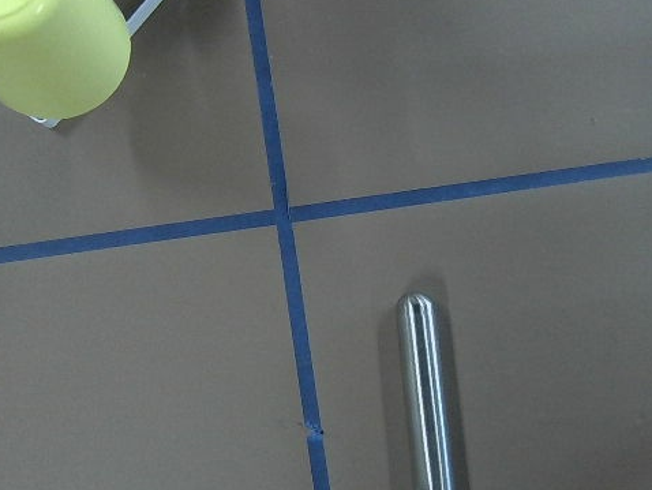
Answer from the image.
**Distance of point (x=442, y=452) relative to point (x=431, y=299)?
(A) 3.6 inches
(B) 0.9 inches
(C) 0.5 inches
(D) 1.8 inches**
A

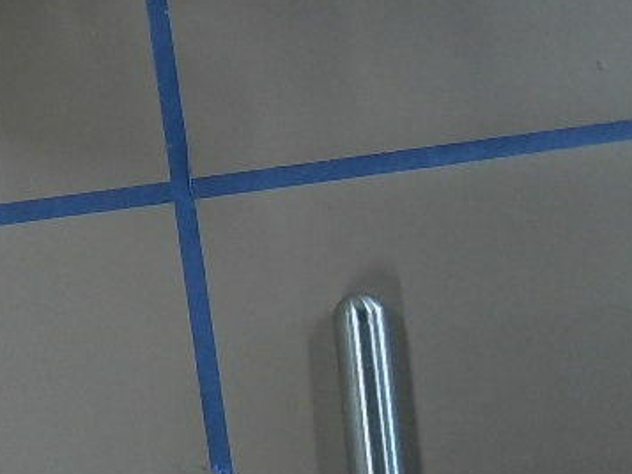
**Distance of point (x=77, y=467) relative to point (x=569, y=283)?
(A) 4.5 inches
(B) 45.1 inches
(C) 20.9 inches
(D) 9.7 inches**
D

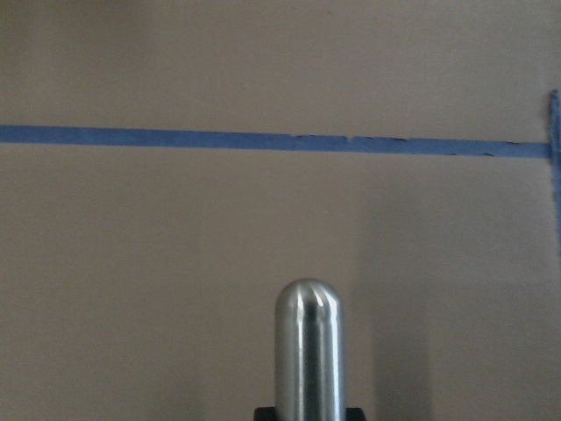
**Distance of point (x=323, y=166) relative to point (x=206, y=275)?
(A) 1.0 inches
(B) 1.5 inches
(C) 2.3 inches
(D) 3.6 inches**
D

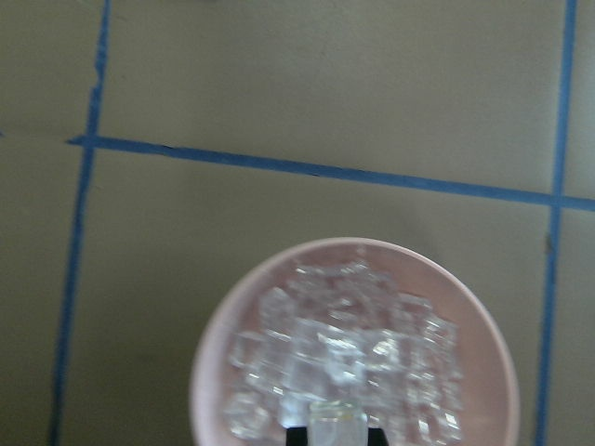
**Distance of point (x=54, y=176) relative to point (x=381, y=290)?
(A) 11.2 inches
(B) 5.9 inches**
A

